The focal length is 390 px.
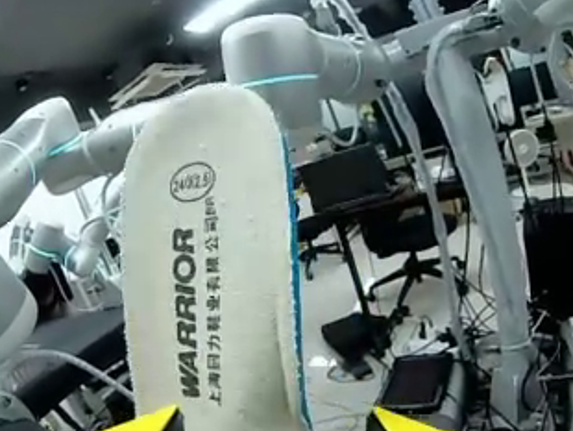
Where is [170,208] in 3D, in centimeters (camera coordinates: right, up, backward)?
(-3.6, 0.3, -11.9)

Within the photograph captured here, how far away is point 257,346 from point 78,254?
136.1 centimetres

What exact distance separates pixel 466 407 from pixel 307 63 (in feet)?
3.35

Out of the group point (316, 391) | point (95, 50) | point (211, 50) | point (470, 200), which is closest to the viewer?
point (470, 200)

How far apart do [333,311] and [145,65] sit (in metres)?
4.06

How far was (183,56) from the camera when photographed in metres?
4.89

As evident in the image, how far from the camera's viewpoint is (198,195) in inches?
4.54

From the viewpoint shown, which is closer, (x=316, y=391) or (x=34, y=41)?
(x=316, y=391)

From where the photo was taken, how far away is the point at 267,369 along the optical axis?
3.76 inches

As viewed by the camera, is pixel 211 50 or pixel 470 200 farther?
pixel 211 50

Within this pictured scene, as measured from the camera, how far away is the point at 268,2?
13.308 ft

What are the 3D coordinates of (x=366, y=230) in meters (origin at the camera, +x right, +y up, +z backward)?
(0.469, -0.080, -2.253)

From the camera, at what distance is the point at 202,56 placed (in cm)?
501.7

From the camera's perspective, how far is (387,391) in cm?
102.4

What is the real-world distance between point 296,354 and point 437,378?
1075mm

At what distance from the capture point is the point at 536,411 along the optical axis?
87.2 cm

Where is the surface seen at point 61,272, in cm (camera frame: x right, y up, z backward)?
(-83.7, -18.9, -127.7)

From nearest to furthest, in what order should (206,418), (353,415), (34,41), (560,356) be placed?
1. (206,418)
2. (560,356)
3. (353,415)
4. (34,41)

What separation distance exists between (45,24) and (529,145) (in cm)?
465.3

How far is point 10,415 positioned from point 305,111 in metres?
0.46

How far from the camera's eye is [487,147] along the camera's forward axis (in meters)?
0.79

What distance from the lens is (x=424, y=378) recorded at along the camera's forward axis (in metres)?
1.01
